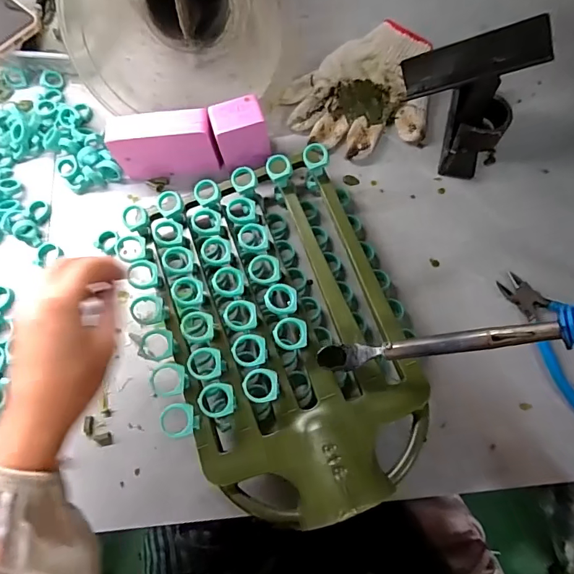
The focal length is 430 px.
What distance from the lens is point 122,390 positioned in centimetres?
42.8

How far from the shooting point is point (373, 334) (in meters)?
0.421

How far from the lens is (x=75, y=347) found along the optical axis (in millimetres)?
295

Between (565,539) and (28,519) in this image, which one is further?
(565,539)

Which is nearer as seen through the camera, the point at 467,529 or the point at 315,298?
the point at 315,298

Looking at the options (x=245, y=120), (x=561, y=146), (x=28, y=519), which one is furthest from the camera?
(x=561, y=146)

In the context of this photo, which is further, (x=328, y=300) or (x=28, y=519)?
(x=328, y=300)

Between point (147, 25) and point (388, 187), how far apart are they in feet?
1.085

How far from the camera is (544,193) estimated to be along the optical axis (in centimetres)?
48.1

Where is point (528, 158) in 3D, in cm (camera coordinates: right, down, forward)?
(27.3, -14.5, 49.1)

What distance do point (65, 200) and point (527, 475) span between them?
21.78 inches

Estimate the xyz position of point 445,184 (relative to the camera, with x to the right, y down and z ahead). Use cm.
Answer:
(17.6, -11.5, 48.4)

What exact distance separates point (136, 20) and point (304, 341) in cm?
40.2

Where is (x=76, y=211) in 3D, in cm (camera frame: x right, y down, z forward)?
(-24.3, -8.7, 50.0)

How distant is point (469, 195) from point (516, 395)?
0.218 m

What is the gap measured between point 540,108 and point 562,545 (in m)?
0.851

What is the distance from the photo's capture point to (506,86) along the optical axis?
1.747ft

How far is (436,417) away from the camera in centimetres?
40.4

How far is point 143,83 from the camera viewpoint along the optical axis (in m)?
0.479

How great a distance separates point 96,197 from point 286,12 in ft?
0.942

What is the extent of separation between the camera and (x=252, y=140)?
0.463 m

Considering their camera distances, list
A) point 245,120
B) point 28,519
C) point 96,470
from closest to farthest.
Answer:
point 28,519
point 96,470
point 245,120

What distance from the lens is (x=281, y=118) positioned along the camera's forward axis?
1.724ft
